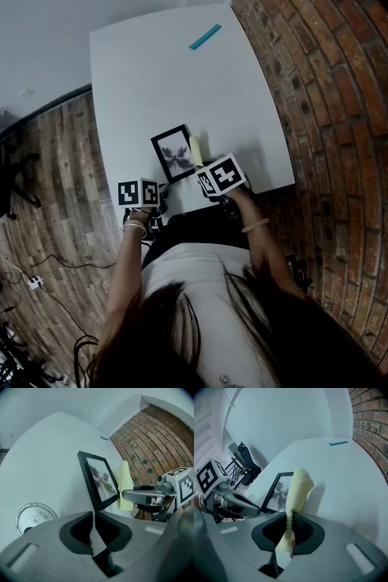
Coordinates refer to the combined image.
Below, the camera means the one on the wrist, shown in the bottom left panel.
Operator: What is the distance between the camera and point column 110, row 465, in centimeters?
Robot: approximately 24.5cm
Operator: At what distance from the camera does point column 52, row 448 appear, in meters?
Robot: approximately 0.095m
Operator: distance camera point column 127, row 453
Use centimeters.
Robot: approximately 44.0cm
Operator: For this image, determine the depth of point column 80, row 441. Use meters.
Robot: approximately 0.174m
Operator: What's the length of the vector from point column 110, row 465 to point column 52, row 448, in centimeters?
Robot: approximately 22.2cm
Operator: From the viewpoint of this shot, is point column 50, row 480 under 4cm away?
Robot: no
